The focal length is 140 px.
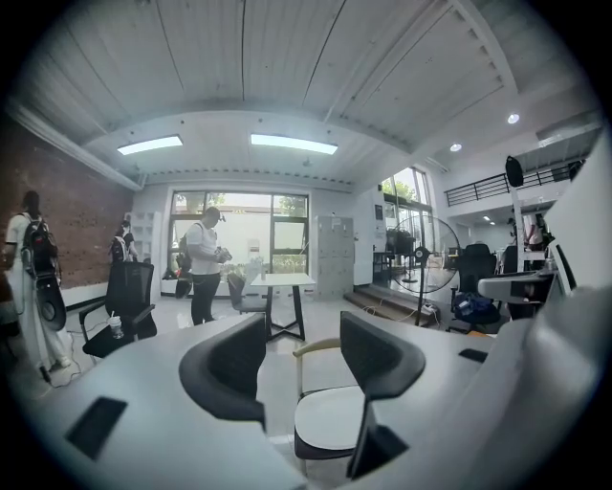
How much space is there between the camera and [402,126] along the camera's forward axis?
1.968 m

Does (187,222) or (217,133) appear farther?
(187,222)

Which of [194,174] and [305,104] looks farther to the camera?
[194,174]

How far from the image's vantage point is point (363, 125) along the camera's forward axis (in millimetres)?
2082

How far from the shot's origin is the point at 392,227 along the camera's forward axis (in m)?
5.595

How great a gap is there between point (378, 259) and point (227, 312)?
476.7 centimetres

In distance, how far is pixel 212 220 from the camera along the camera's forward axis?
76.84 inches

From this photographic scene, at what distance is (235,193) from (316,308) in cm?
390.3

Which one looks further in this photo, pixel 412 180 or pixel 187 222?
pixel 412 180

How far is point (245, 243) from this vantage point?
4.035m

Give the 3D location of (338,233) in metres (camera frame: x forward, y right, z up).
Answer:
(3.912, 0.882, 0.167)

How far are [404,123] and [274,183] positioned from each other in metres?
3.454

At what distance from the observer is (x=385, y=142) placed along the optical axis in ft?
7.275

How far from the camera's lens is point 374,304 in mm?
2915

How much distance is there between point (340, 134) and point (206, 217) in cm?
276.9

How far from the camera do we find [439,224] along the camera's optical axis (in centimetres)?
622.2

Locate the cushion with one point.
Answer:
(330, 422)

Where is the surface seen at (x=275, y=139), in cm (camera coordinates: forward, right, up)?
(198.7, -48.2, 158.1)
